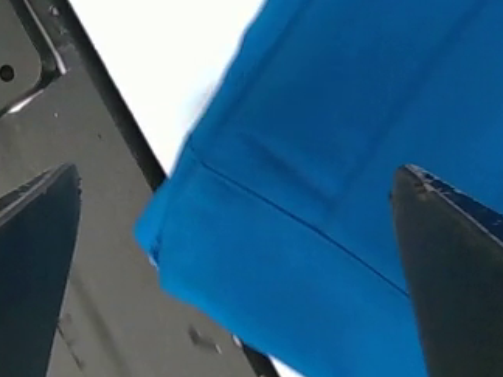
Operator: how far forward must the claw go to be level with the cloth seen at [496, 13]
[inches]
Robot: approximately 2.4 in
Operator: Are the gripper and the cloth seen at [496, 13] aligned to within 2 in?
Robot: nope
